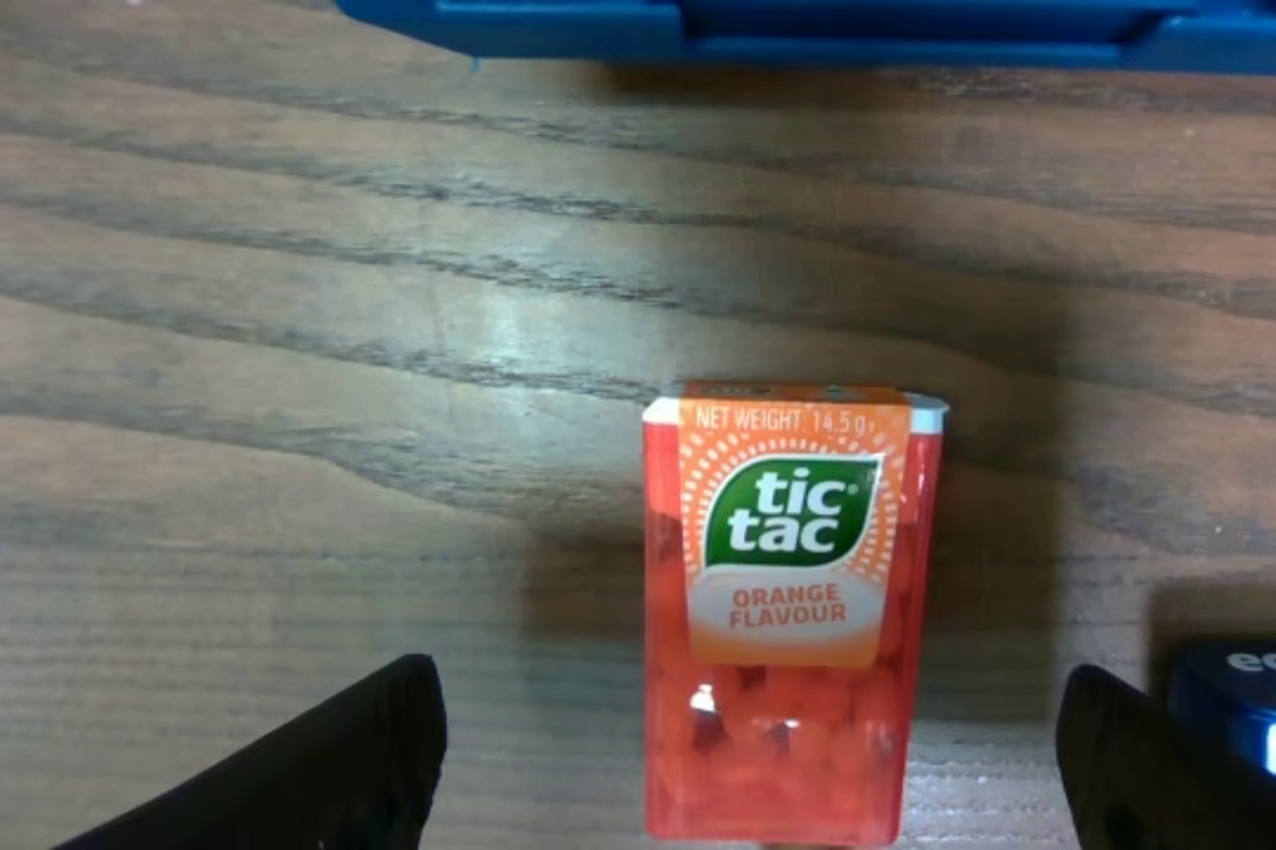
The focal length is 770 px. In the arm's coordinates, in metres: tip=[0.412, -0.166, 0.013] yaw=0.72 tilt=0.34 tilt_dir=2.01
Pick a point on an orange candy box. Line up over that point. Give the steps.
Orange candy box: at (797, 617)
Where the gripper would land: (735, 687)
Error right in the image ≈ 0.008 m
Error up in the image ≈ 0.010 m
Image right, in the arm's axes = (cos(yaw), sin(yaw)) = (cos(0.72), sin(0.72)) = (0.752, 0.659)
Image up, in the arm's axes = (-sin(yaw), cos(yaw)) = (-0.659, 0.752)
Move = error right * image right + error up * image up = 0.008 * (0.752, 0.659) + 0.010 * (-0.659, 0.752) = (-0.001, 0.013) m
Target = tip + move = (0.412, -0.166) + (-0.001, 0.013) = (0.411, -0.153) m
Distance to move = sqrt((-0.001)^2 + 0.013^2) = 0.013 m
Lined up before moving (within 0.02 m)? 0.013 < 0.02, so yes
